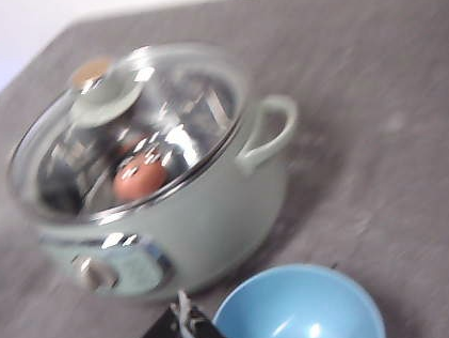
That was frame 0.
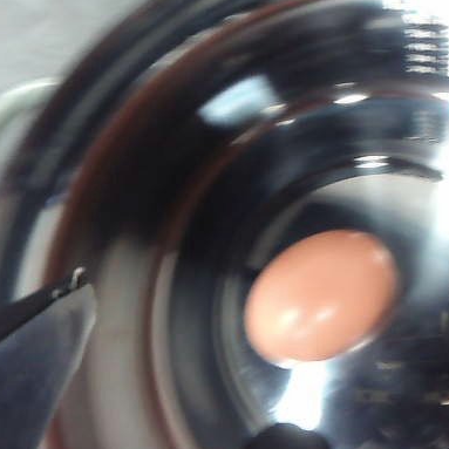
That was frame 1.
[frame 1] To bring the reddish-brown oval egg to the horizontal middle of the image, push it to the left.
